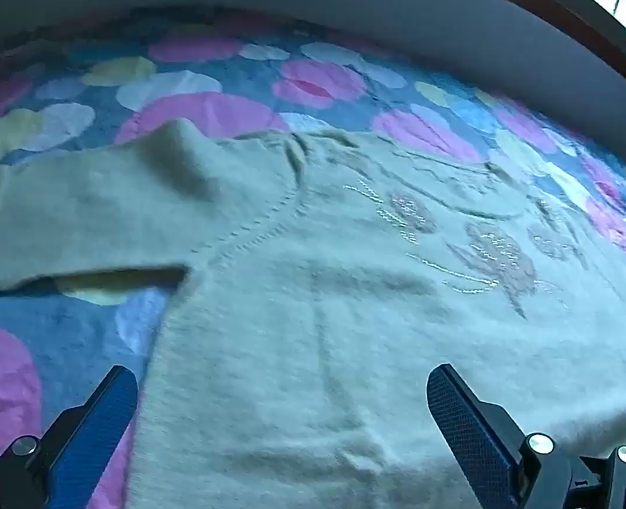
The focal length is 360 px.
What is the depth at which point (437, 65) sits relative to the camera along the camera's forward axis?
655 millimetres

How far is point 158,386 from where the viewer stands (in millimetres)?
138

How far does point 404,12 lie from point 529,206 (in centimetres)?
52.3

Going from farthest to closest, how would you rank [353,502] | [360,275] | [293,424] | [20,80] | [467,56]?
[467,56] → [20,80] → [360,275] → [293,424] → [353,502]

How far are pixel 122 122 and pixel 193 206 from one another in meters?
0.15

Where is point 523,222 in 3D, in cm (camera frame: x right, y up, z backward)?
(21.9, 3.5, -32.8)

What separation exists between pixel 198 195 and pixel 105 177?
0.255 feet

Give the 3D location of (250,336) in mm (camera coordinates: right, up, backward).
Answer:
(-30, -40, -168)

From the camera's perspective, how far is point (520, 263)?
0.28 meters

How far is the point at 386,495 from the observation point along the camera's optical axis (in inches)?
4.75

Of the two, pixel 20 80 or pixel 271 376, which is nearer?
pixel 271 376

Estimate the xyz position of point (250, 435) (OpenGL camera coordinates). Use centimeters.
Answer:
(-2.5, -7.4, -13.2)

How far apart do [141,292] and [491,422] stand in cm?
17.2

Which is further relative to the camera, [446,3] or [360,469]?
[446,3]

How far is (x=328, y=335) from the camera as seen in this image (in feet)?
0.59

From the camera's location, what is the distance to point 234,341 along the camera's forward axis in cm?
16.3

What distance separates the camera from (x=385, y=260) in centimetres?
23.3

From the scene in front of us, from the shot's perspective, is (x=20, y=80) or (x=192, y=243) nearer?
(x=192, y=243)

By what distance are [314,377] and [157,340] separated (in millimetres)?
76

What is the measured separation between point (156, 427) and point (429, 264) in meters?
0.20

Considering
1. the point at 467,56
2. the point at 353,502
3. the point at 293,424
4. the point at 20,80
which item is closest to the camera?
the point at 353,502

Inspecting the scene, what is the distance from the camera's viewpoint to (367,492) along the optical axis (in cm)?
12.1

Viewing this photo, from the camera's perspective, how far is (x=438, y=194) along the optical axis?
31.6cm
